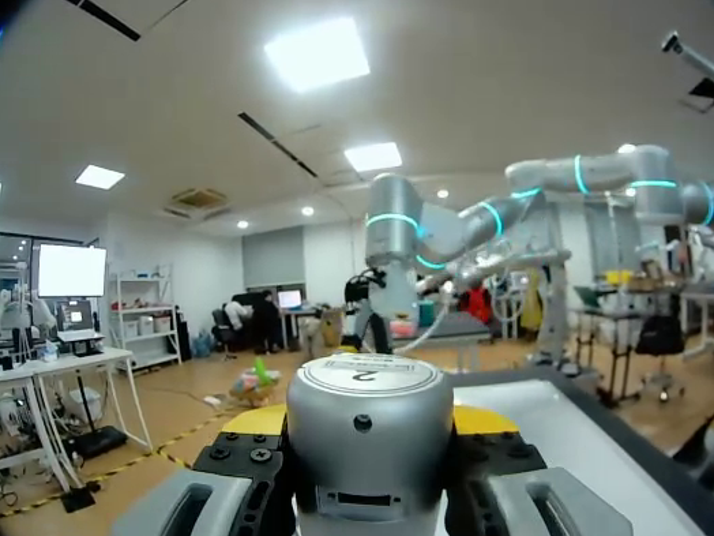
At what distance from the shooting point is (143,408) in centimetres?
205.9

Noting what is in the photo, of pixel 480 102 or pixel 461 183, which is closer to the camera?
pixel 480 102

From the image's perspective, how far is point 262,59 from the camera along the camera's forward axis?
1.564m

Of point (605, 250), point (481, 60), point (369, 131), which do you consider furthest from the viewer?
point (605, 250)

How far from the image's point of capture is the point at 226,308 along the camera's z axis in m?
4.982

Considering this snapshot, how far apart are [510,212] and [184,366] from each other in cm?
478.7

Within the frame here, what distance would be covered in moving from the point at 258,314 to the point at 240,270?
4.156ft

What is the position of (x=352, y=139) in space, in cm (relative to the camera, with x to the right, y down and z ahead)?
(-6.5, -138.3, 290.3)

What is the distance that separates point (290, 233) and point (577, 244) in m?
5.452

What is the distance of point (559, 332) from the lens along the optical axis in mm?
1872

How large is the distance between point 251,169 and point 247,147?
530 millimetres

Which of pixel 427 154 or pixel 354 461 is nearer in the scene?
pixel 354 461

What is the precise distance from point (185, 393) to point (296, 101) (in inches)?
126.06

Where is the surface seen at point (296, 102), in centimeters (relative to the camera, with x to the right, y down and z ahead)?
(-53.6, -141.9, 215.8)

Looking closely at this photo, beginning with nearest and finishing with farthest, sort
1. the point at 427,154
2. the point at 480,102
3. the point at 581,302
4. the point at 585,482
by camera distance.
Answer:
the point at 585,482, the point at 581,302, the point at 480,102, the point at 427,154

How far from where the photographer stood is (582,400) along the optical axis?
0.426 m

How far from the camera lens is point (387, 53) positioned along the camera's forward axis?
1.652 m

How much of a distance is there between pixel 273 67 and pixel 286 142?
1145mm

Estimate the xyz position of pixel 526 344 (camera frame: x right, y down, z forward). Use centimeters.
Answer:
(253.5, 112.8, 368.7)

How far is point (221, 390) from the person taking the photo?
2.822m

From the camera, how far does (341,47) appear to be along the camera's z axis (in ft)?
4.864

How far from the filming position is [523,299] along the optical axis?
4.134 m

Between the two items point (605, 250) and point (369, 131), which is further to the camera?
point (605, 250)
